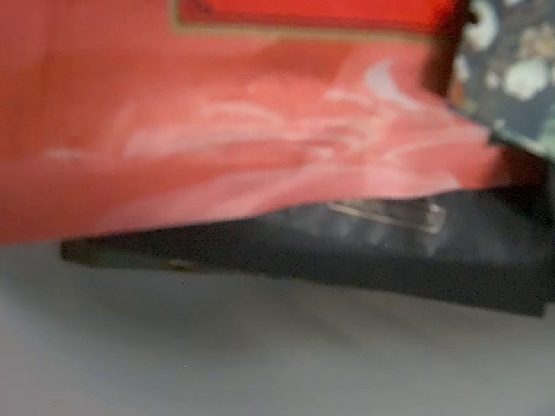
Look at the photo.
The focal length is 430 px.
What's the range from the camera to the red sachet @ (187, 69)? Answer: 4.3 cm
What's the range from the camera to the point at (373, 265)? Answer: 6.1 cm
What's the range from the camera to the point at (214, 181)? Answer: 4.6 cm
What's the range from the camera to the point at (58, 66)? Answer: 3.9 cm
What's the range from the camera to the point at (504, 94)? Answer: 5.2 cm
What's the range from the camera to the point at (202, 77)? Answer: 4.3 cm
